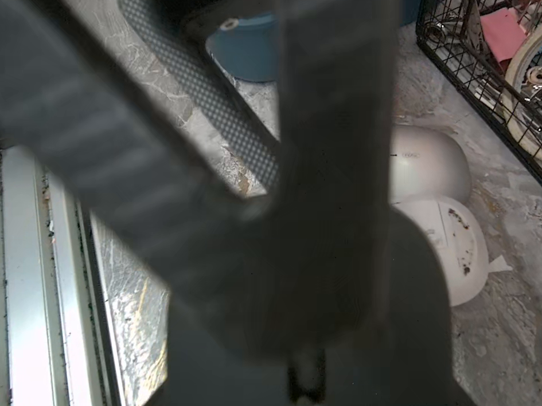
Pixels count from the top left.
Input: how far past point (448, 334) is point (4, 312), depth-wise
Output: 183 millimetres.
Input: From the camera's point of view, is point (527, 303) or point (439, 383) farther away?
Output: Point (527, 303).
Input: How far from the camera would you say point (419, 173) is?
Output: 233 millimetres.
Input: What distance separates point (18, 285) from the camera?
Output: 263 millimetres.
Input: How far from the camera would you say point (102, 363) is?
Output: 235 millimetres.
